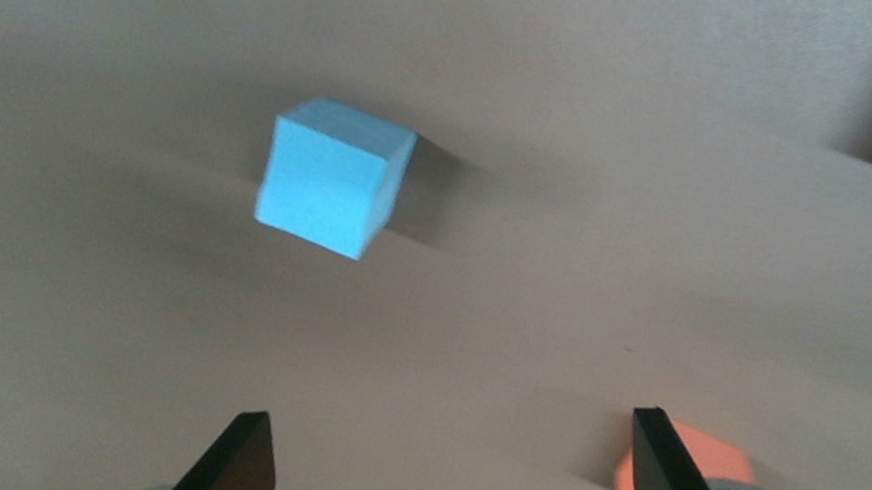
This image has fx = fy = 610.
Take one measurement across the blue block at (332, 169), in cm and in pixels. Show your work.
True span ≈ 7.9 cm
Edge pixels: (306, 238), (356, 109)
Span in the image = √((356 − 306)² + (238 − 109)²) = 138 px
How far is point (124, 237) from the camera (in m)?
0.413
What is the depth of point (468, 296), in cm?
39.3
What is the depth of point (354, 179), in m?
0.307
